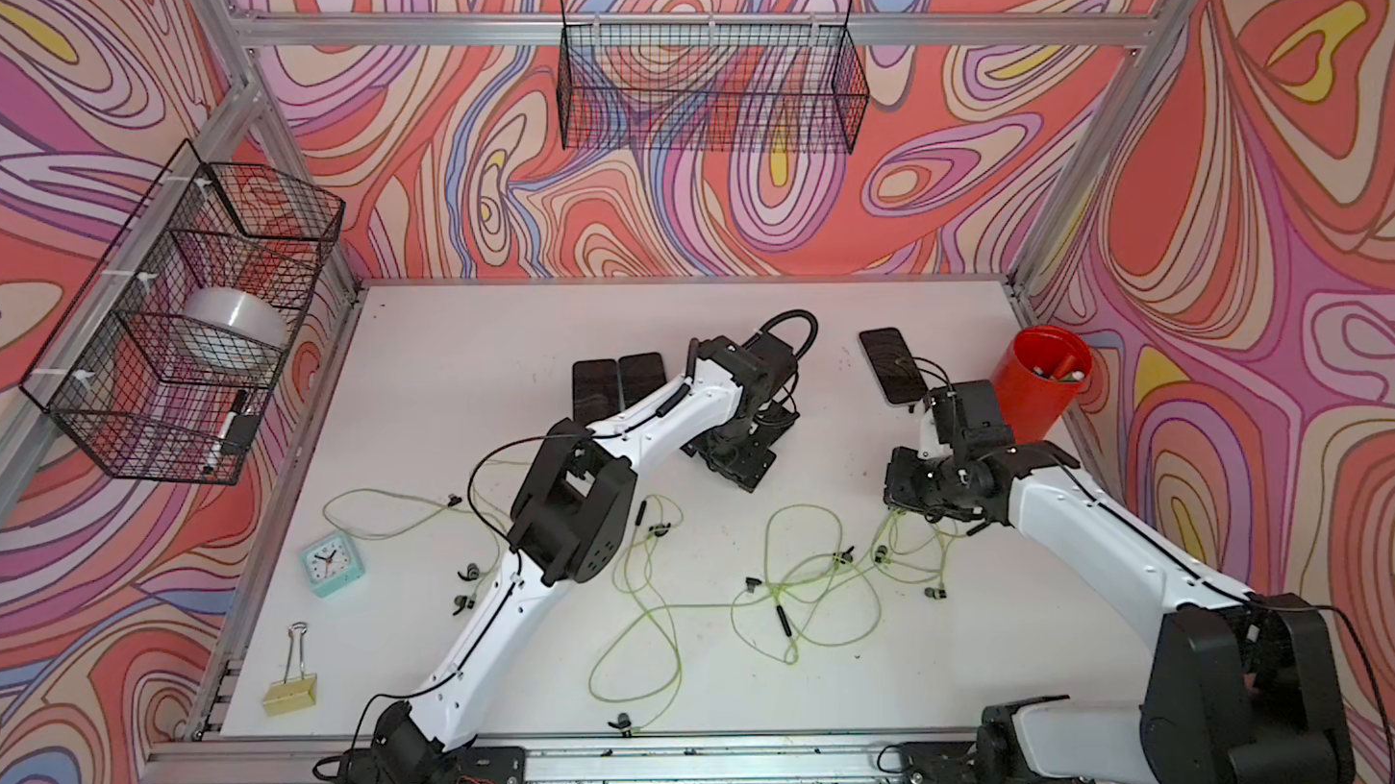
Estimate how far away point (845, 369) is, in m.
1.111
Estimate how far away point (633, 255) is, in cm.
123.0
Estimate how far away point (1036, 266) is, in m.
1.218
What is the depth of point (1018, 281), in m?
1.251
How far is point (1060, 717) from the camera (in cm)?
59.6
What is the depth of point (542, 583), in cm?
62.9
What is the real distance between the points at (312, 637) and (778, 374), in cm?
65.1
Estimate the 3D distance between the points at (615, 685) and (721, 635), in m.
0.139
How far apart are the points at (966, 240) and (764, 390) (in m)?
0.649
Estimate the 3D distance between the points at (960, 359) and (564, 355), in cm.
62.5
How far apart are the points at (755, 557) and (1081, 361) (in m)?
0.515
